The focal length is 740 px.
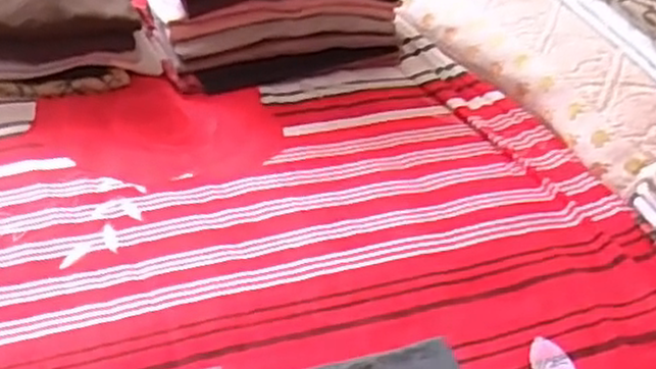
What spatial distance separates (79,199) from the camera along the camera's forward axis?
0.694 meters

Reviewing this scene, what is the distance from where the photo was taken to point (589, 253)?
76.0cm

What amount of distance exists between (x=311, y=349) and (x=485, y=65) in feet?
1.664

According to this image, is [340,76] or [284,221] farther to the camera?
[340,76]

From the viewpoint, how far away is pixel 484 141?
868mm

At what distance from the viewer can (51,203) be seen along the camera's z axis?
679mm

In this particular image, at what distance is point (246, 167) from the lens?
30.55 inches

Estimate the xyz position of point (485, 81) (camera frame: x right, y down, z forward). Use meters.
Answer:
(0.187, -0.125, 0.980)

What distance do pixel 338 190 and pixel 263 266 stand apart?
0.139m

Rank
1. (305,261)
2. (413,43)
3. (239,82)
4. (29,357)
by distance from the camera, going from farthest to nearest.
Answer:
(413,43), (239,82), (305,261), (29,357)

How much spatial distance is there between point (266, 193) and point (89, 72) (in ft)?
0.864

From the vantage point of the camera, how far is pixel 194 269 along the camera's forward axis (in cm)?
64.7

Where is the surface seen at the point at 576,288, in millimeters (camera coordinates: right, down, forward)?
(223, 98, 722)

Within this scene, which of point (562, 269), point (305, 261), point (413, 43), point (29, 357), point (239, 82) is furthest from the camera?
point (413, 43)

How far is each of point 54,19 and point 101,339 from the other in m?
0.389

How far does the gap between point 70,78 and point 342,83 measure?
323 mm

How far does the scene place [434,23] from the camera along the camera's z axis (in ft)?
3.424

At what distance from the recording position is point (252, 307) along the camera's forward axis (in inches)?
24.44

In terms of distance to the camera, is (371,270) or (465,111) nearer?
(371,270)

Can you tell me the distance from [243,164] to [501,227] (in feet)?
0.864

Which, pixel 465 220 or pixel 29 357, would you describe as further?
pixel 465 220

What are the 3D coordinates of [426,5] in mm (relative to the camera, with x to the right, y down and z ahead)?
(126, -238, 1065)

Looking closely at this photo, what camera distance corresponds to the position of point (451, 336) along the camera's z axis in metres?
0.649
